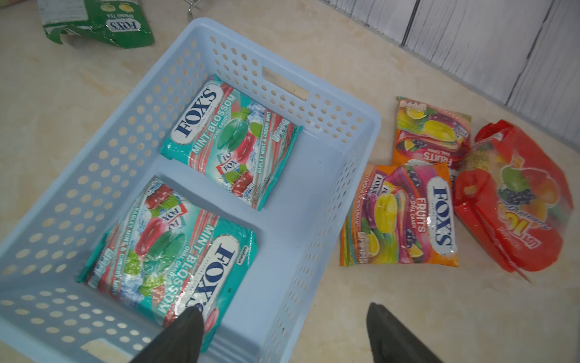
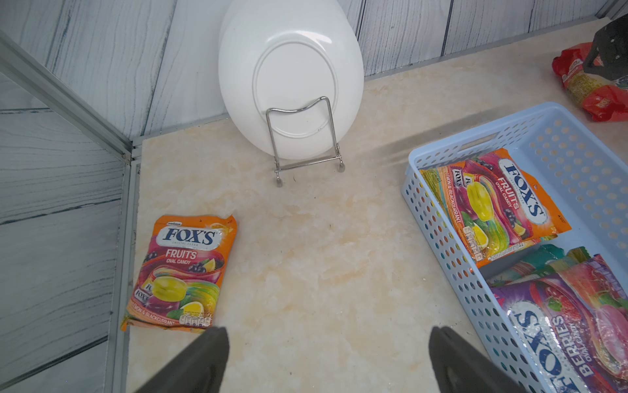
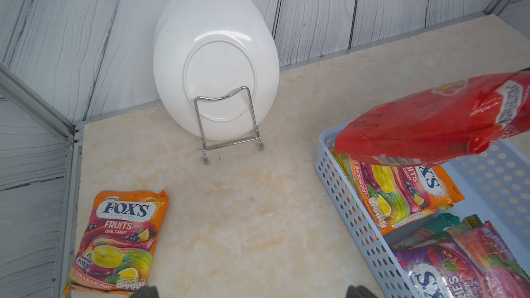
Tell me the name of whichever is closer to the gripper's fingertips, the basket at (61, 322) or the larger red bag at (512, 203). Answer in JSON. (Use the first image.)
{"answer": "basket"}

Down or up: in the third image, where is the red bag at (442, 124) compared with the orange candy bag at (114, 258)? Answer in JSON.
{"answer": "up"}

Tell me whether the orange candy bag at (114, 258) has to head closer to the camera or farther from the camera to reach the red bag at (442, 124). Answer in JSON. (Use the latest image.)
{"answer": "closer"}

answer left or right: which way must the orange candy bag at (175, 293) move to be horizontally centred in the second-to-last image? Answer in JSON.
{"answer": "right"}

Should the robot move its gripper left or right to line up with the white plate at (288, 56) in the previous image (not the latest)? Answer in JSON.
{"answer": "left"}

